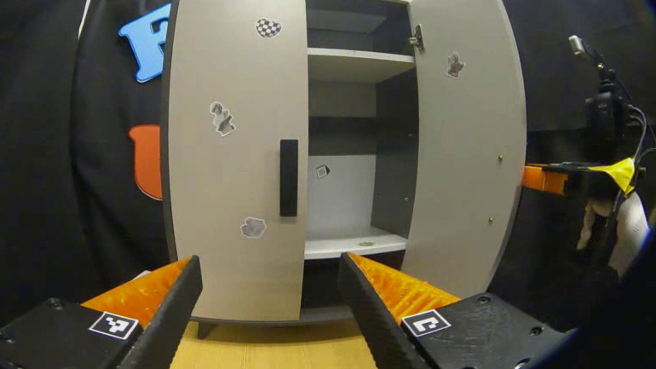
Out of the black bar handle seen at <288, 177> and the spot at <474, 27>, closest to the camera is the spot at <474, 27>.
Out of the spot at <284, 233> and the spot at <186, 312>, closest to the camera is the spot at <186, 312>.
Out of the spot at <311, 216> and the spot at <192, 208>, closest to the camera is the spot at <192, 208>.
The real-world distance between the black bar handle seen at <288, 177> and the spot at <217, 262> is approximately 0.24m.
